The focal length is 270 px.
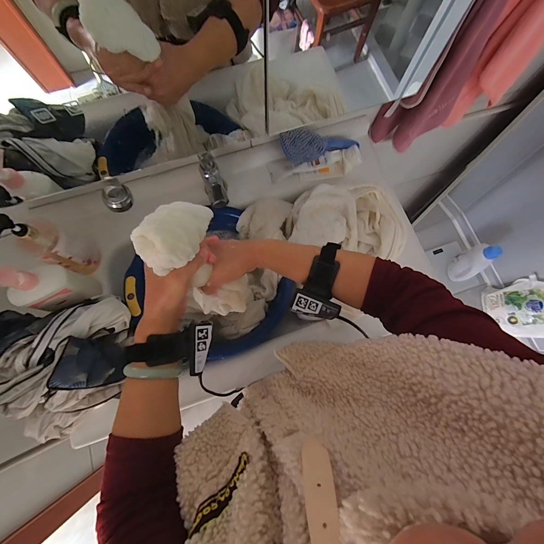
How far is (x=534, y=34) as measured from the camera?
1.669ft

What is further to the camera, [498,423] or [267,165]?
[267,165]

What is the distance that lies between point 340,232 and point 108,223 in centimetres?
52.0

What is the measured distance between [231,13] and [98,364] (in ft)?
2.204

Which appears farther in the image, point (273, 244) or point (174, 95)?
point (174, 95)

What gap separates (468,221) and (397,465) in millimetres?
1752

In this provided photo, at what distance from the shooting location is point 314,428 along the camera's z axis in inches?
9.79

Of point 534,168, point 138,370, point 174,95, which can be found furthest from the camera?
point 534,168

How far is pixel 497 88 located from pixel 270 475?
86.7 centimetres

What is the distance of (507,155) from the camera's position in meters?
1.249

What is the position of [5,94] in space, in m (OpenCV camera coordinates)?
(-1.538, -1.023, 1.563)

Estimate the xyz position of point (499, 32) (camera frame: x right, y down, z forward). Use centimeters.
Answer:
(43.4, -45.6, 51.7)

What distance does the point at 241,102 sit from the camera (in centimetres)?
73.9

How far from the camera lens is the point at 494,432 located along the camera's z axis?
0.184 meters

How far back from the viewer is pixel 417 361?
0.240 meters

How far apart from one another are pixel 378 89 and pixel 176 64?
1.953m

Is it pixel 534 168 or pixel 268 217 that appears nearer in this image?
pixel 268 217

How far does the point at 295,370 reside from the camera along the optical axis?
1.103 feet

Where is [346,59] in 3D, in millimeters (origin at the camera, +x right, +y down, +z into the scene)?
(550, -1563, 1994)

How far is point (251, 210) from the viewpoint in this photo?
612 millimetres

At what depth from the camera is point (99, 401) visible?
1.569 ft

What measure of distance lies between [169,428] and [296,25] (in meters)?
2.182

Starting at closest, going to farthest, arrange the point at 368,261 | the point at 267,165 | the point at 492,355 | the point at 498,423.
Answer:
the point at 498,423
the point at 492,355
the point at 368,261
the point at 267,165
